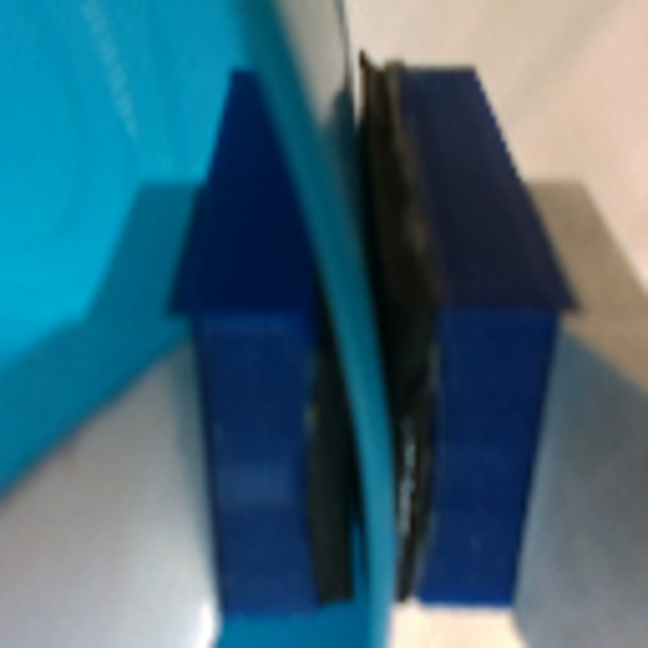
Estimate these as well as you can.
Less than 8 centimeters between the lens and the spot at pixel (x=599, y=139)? nope
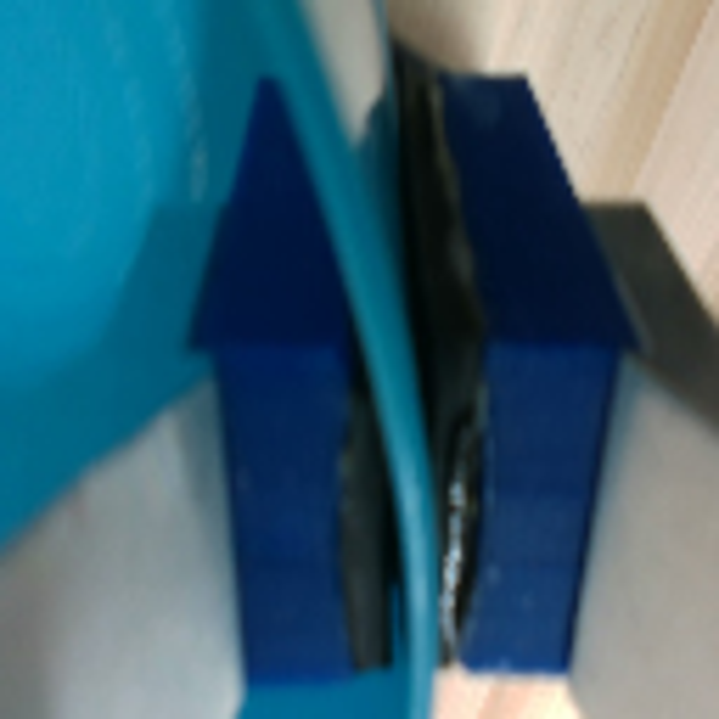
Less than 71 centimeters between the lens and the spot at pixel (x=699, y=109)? yep
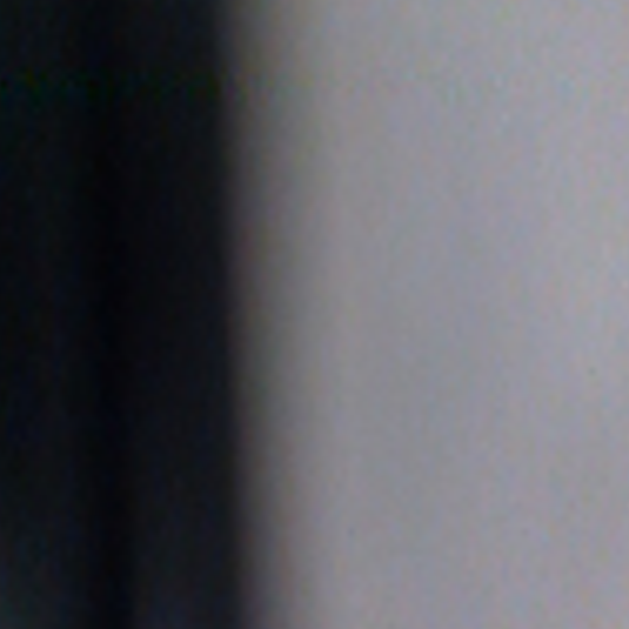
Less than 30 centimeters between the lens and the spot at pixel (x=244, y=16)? yep
